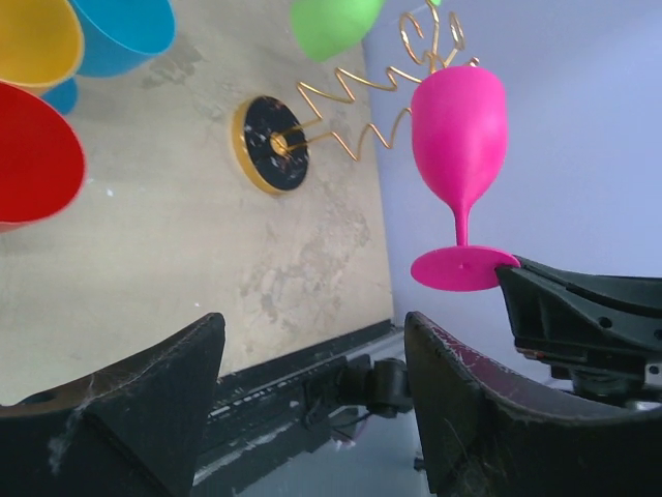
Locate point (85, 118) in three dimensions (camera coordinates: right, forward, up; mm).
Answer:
(-263, 417, 140)

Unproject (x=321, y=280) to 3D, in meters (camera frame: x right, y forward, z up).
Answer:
(-0.027, 0.722, -0.050)

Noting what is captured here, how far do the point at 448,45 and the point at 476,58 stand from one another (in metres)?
0.078

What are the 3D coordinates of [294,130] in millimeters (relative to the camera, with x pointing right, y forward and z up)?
(-70, 667, 201)

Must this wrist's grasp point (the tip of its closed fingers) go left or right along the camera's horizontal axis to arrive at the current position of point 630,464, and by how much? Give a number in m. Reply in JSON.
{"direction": "right", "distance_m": 0.040}

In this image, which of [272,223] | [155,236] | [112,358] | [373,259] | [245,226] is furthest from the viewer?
[373,259]

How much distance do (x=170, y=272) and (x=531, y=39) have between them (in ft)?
2.634

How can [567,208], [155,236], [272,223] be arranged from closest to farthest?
[155,236] < [272,223] < [567,208]

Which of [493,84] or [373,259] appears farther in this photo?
[373,259]

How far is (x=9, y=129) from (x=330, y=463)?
2.095 feet

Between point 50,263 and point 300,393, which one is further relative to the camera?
point 300,393

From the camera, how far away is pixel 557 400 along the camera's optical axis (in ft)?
0.230

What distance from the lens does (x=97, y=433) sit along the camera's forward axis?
0.223 feet

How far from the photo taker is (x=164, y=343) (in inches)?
4.30

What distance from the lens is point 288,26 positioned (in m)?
0.725

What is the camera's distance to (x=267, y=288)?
2.002 feet

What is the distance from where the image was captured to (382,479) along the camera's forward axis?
804mm

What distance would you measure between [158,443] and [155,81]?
0.506 metres

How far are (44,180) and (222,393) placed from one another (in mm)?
351

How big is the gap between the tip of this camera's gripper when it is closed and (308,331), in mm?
543

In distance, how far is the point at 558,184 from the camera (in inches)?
30.14

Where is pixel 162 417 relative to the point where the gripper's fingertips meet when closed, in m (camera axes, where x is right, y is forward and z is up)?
(-0.032, -0.055, -0.014)

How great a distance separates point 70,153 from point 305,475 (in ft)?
1.858

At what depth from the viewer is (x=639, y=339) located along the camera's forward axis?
0.264 meters

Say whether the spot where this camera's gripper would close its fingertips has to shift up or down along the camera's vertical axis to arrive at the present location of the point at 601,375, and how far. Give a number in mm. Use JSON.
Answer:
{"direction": "down", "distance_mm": 68}

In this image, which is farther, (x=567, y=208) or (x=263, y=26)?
(x=567, y=208)

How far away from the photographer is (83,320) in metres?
0.395
